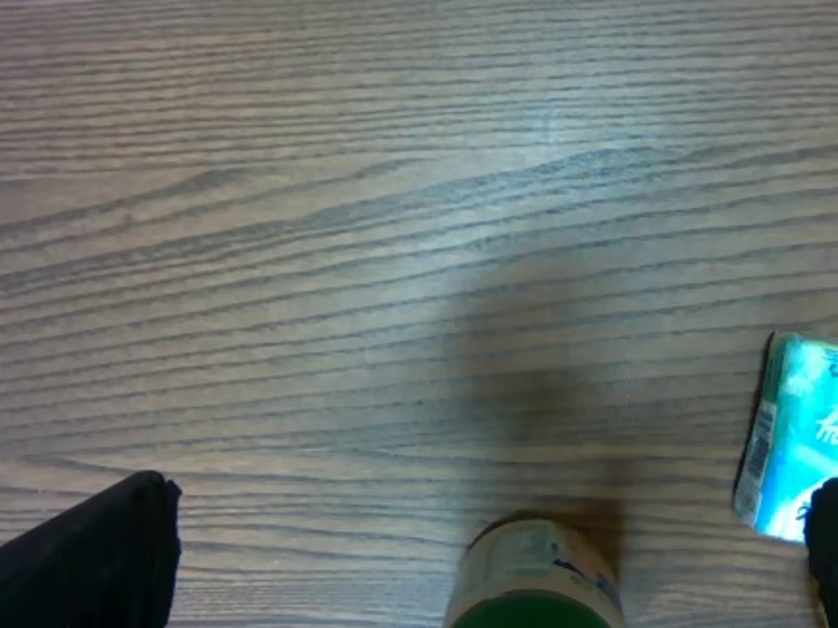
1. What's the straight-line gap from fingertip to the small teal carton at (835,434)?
17.3 centimeters.
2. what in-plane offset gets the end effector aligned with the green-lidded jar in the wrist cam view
Right: 0.9 centimeters, down: 9.8 centimeters.
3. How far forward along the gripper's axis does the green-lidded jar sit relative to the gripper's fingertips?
6.8 centimeters.
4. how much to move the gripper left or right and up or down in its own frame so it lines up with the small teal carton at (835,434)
Right: 11.5 centimeters, down: 7.2 centimeters.
